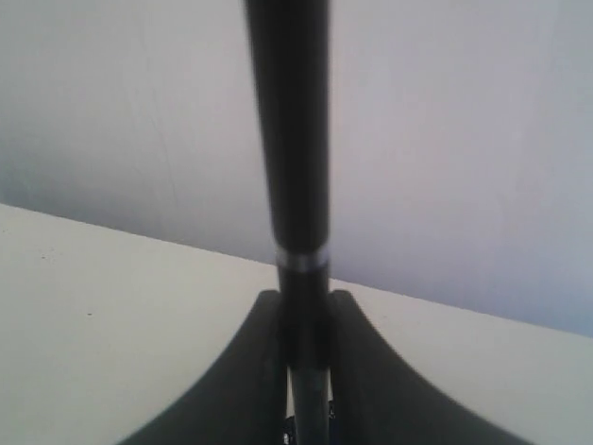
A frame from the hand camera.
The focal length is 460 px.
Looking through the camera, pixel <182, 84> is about 560 millimetres away.
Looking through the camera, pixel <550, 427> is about 408 millimetres away.
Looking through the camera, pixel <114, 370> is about 463 millimetres away.
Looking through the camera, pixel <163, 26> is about 515 millimetres away.
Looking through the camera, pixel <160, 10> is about 502 millimetres away.
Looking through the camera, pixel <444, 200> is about 526 millimetres away.
